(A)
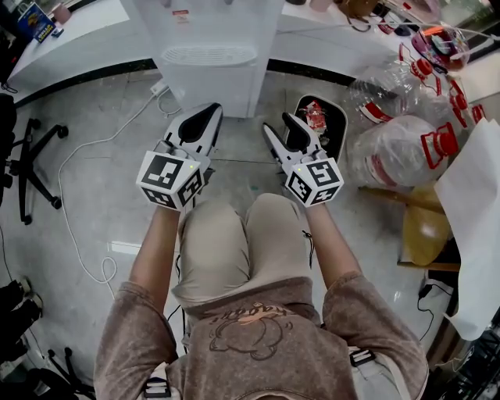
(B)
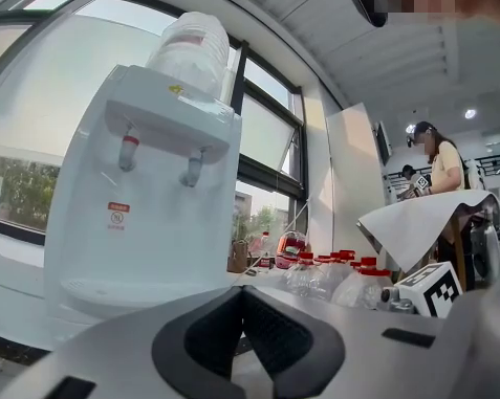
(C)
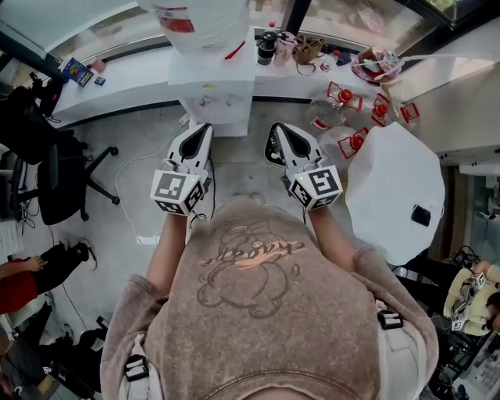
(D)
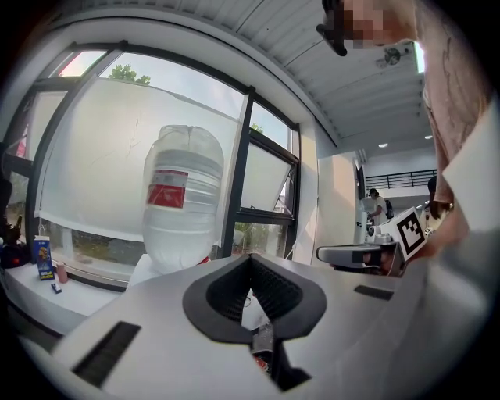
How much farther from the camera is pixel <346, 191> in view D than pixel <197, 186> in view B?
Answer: 71.8 centimetres
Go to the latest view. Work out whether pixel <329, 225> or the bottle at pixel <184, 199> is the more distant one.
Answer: pixel <329, 225>
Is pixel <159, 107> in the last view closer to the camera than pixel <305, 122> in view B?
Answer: yes
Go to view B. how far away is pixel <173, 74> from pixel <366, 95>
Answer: about 308.9 centimetres
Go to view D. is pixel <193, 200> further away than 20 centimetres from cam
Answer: yes
